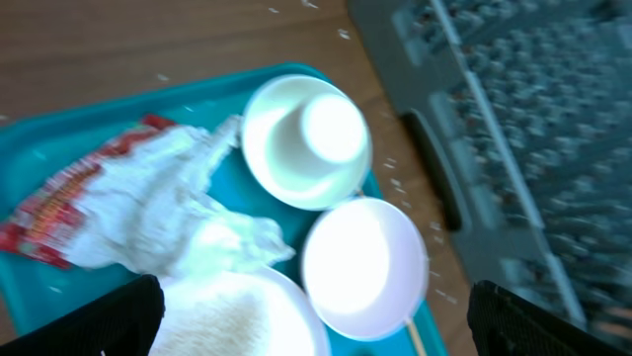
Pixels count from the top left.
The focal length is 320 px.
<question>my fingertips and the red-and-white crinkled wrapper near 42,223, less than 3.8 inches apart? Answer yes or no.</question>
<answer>No.</answer>
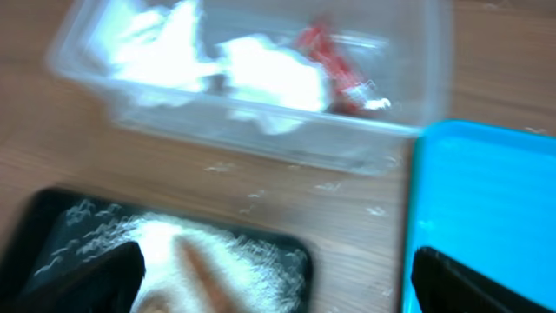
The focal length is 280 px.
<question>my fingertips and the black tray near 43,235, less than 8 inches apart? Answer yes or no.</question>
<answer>No.</answer>
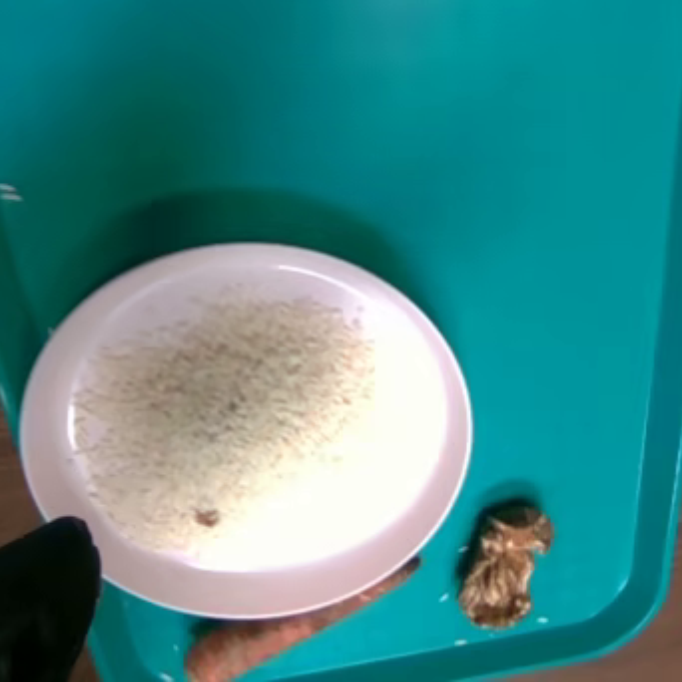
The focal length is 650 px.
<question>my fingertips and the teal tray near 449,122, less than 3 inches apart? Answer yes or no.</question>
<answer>No.</answer>
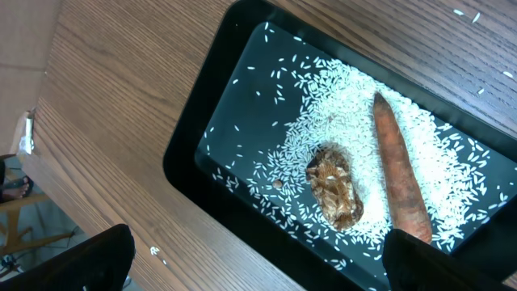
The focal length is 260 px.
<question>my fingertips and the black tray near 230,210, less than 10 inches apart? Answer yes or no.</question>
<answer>Yes.</answer>
